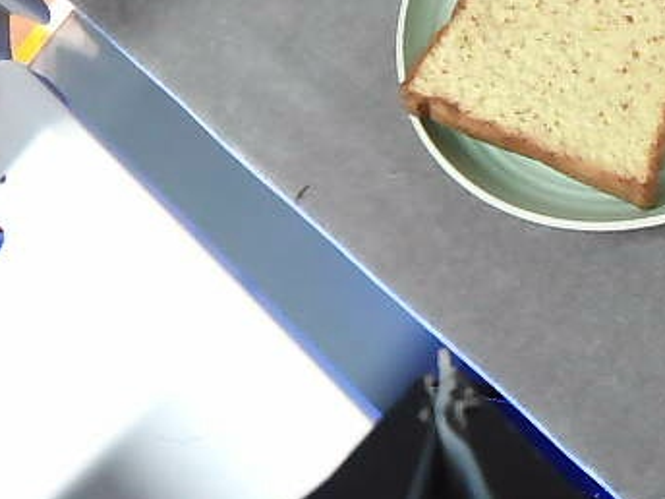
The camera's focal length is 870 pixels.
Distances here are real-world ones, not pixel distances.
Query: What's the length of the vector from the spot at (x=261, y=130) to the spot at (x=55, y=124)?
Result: 16.0 cm
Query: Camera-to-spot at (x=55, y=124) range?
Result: 54.1 cm
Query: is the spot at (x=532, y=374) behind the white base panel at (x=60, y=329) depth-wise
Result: No
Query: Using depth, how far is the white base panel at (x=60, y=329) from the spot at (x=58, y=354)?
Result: 1.4 cm
